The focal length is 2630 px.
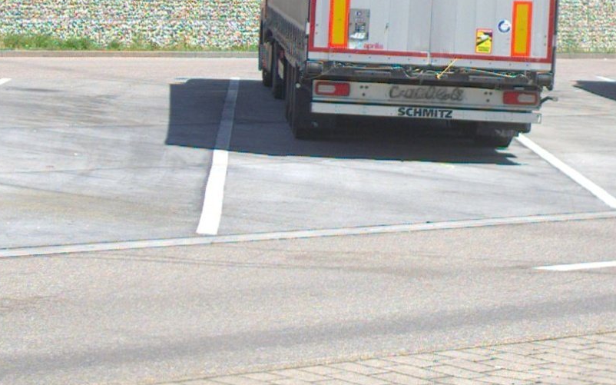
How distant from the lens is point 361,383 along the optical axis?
10.0 m

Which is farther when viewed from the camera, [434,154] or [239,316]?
[434,154]

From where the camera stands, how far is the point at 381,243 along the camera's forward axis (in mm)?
18588

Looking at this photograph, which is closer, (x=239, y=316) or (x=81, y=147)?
(x=239, y=316)

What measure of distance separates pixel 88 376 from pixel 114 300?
10.6 feet

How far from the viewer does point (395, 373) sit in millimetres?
10262

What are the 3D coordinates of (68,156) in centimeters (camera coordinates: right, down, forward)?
(-231, -34, 2536)

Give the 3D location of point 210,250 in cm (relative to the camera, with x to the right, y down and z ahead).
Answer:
(-65, 39, 1772)

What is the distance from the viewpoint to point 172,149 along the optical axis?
88.0ft

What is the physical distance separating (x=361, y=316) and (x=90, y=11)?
3939 cm

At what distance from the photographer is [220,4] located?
181 ft

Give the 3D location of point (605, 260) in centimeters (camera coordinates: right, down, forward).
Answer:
(195, 44, 1733)

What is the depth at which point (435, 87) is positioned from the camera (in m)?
26.9

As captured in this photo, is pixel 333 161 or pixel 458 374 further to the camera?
pixel 333 161

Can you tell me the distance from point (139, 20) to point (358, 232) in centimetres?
3392

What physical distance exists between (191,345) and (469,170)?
13.8 m

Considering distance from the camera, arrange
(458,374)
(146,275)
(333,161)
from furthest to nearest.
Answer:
(333,161)
(146,275)
(458,374)

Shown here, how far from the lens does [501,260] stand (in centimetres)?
1729

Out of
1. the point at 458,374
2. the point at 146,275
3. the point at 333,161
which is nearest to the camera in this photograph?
the point at 458,374

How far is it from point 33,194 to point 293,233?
119 inches

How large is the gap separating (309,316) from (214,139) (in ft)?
49.6

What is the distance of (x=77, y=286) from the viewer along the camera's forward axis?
1510cm

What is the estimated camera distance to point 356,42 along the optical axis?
87.6 feet
